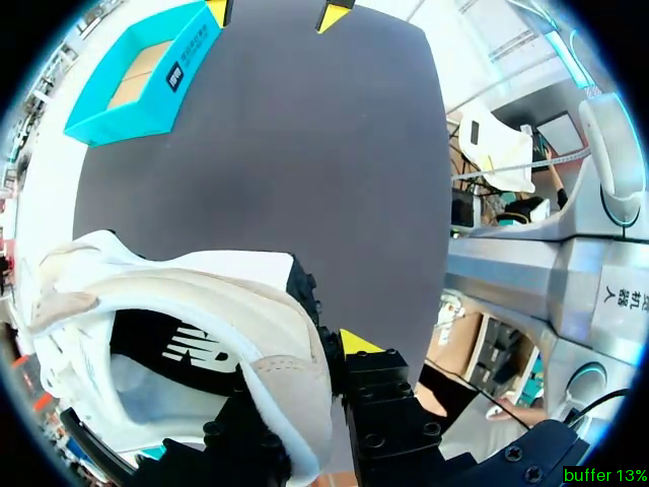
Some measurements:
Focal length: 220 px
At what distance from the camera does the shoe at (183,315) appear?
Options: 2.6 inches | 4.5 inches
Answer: 2.6 inches
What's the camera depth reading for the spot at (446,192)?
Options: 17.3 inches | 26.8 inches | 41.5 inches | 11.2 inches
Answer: 17.3 inches
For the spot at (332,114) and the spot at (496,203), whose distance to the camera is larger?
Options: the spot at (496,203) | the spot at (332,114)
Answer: the spot at (496,203)
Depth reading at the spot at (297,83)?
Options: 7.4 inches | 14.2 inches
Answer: 14.2 inches
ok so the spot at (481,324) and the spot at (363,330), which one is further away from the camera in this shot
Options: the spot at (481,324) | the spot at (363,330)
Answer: the spot at (481,324)
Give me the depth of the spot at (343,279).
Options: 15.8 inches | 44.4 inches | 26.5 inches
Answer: 15.8 inches
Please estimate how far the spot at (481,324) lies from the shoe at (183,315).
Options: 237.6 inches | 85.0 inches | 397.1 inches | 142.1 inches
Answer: 85.0 inches
